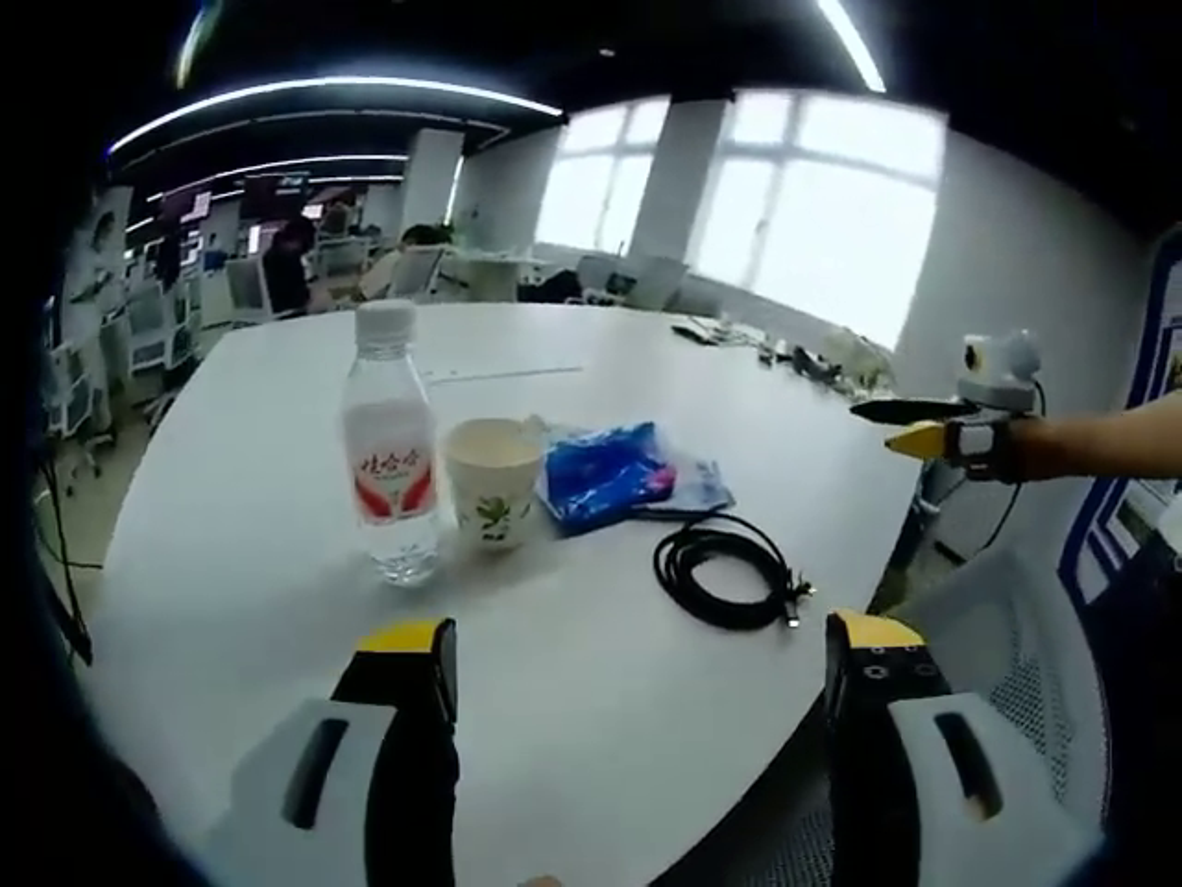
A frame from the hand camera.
Which of the blue packet @ column 610, row 473 or the paper cup could a straight wire from the camera reach using the shorter length?

The paper cup

Would a depth camera at this viewpoint give the blue packet @ column 610, row 473 a lesser depth reading than the paper cup?

No

